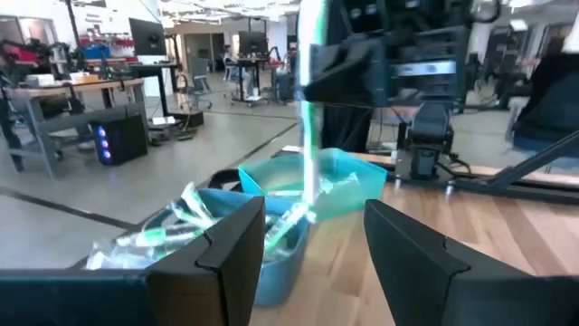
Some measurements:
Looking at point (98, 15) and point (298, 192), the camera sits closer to point (298, 192).
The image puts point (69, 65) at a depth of 328 cm.
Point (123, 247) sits 32 cm from the camera.
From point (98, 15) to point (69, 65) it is 105 cm.
